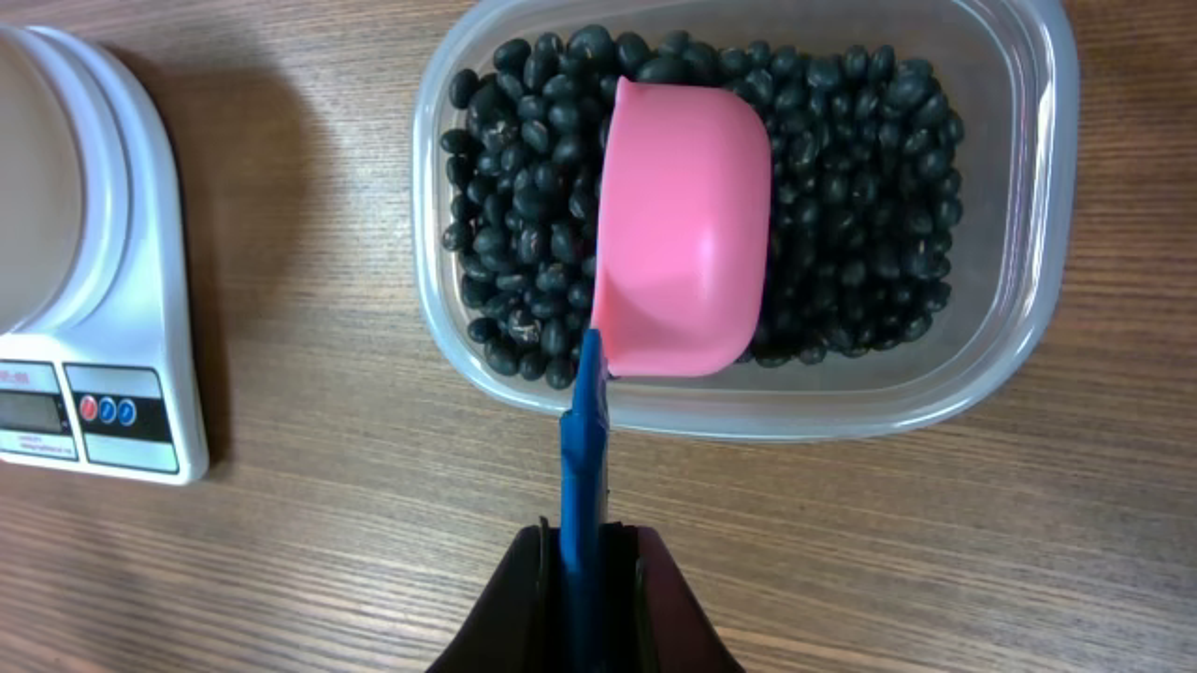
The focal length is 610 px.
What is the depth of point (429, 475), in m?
0.271
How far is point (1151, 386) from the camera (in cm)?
18.5
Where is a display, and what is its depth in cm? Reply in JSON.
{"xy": [30, 414], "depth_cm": 32.0}
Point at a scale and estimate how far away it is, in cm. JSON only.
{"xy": [101, 417], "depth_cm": 30.4}
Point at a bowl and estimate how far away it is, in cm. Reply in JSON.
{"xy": [999, 47], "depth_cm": 13.3}
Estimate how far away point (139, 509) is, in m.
0.333
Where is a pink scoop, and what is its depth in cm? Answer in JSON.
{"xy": [687, 165], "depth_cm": 12.6}
